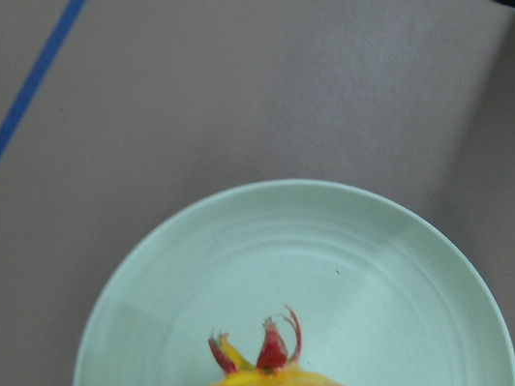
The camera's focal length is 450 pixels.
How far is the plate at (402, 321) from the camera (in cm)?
23.9
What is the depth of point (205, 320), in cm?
25.5
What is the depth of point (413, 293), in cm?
25.4
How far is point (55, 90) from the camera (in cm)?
27.5
